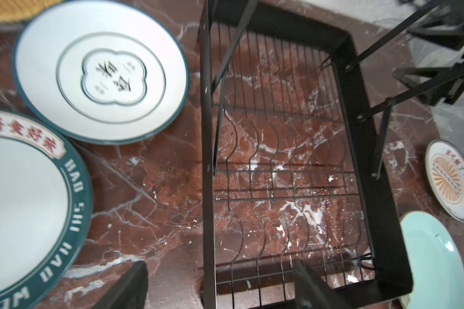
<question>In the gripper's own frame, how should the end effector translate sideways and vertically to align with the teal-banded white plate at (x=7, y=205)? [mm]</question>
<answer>Go 221 millimeters to the left and 38 millimeters down.</answer>
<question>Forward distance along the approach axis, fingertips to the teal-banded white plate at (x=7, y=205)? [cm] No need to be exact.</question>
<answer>That'd be 10 centimeters.</answer>
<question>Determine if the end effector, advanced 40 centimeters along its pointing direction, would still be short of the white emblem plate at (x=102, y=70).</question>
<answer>no</answer>
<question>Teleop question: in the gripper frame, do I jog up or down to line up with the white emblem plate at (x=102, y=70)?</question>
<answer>In the gripper's frame, the vertical direction toward the white emblem plate at (x=102, y=70) is up.</answer>
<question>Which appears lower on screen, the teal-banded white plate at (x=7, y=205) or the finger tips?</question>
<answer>In the image, the finger tips appear lower than the teal-banded white plate at (x=7, y=205).</answer>
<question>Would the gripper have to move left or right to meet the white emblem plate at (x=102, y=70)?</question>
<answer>Left for the white emblem plate at (x=102, y=70).</answer>
